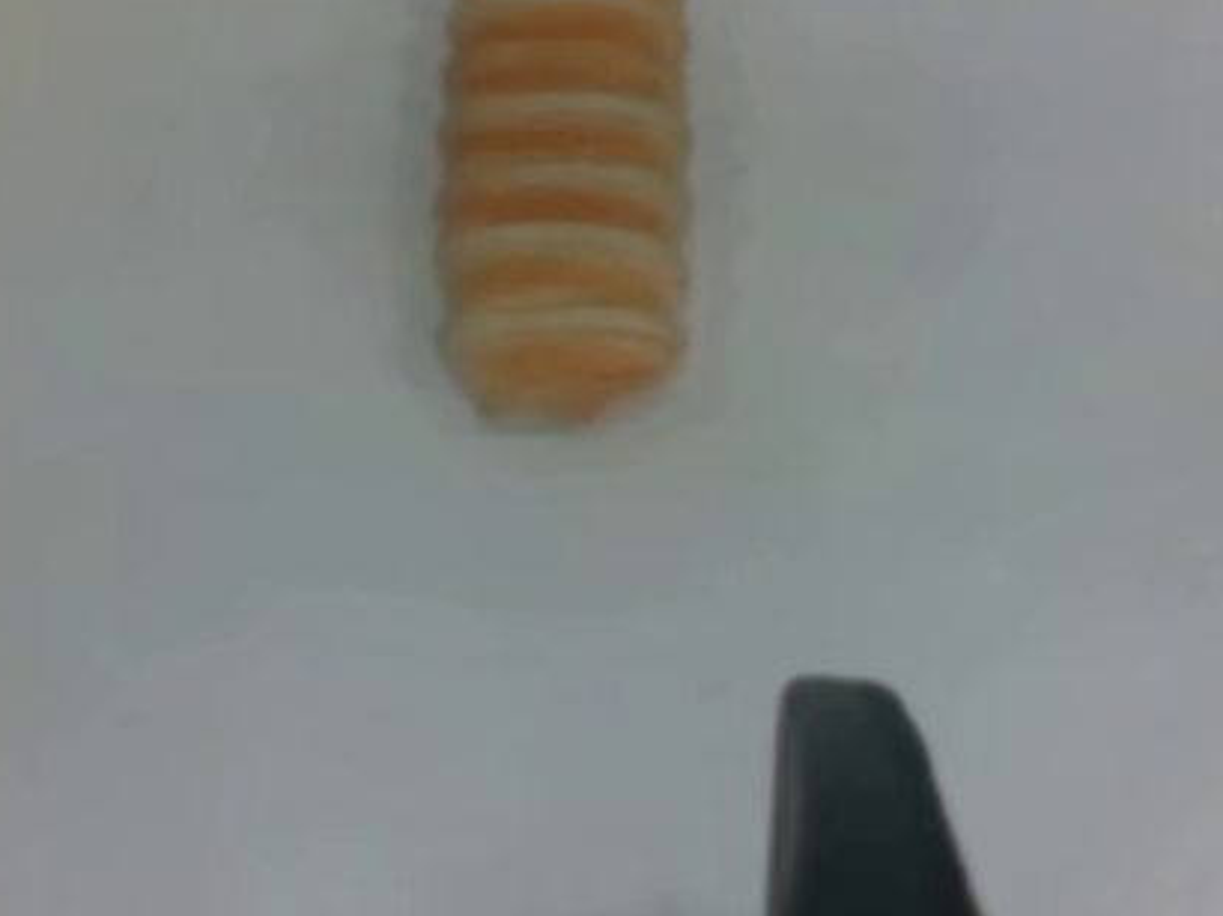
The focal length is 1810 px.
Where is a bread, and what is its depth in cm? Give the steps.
Pixel: (559, 144)
Edges: (439, 150), (687, 150)
Size in pixels = 687 − 439 = 248 px
True size ≈ 6.1 cm
Depth = focal length × true size ÷ size in pixels = 1810 × 6.1 ÷ 248 = 44.5 cm
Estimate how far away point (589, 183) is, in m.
0.435
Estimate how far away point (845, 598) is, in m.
0.447
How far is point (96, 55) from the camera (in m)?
0.486
